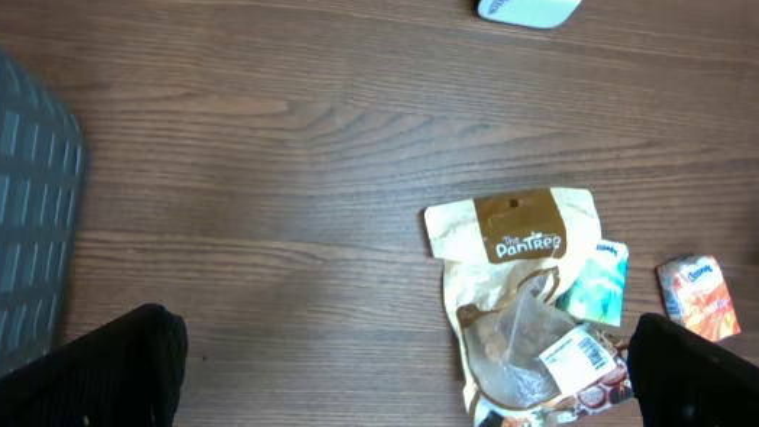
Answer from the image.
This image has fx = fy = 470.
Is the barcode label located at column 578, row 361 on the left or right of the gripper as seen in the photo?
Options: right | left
right
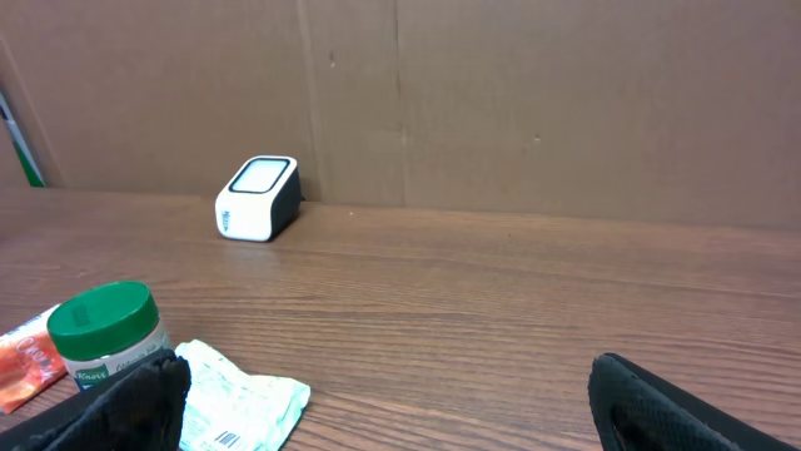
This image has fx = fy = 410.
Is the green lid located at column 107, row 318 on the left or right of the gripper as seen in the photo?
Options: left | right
left
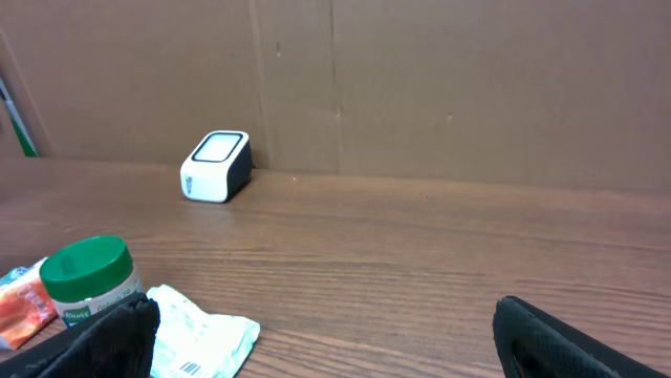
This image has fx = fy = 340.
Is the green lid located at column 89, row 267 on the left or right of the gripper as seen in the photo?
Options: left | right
left
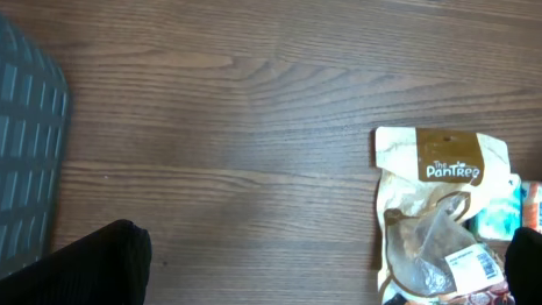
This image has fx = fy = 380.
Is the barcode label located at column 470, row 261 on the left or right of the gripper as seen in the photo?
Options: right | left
right
